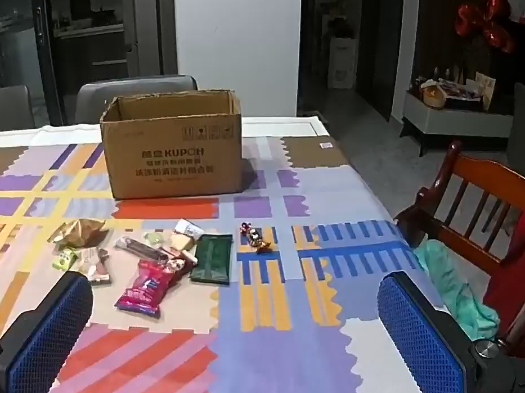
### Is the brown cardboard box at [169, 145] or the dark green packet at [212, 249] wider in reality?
the brown cardboard box

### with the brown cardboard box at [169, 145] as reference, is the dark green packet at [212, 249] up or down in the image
down

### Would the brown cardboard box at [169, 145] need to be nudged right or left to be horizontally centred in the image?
right

